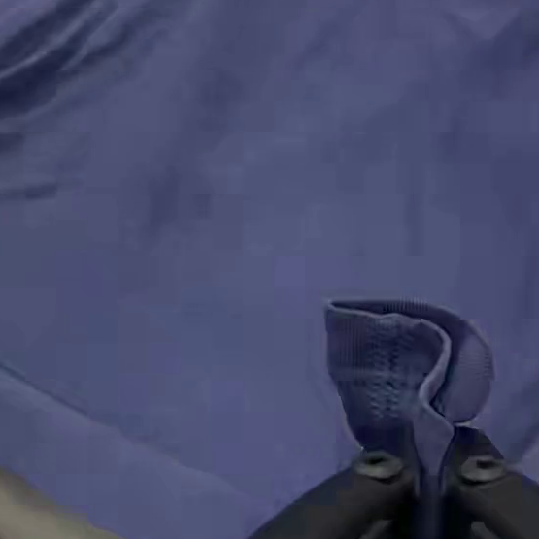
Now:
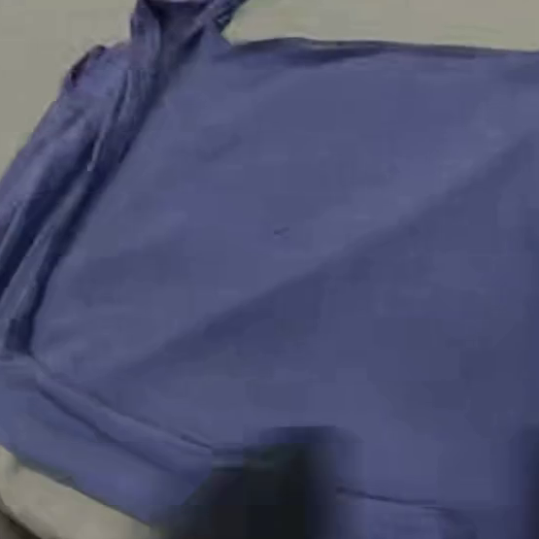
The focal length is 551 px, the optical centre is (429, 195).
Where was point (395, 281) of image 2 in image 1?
[296, 209]
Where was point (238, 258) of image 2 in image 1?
[133, 172]
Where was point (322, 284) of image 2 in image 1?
[217, 206]
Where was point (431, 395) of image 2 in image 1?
[321, 342]
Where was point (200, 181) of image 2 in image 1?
[106, 84]
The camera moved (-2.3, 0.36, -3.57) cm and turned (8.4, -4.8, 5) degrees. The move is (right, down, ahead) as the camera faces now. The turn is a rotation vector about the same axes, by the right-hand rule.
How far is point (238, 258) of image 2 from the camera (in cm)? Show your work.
In image 1: (133, 172)
Lens distortion: too large to triangulate
Depth ≈ 33.4 cm
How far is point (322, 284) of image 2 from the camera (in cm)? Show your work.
In image 1: (217, 206)
Lens distortion: too large to triangulate
Depth ≈ 31.8 cm
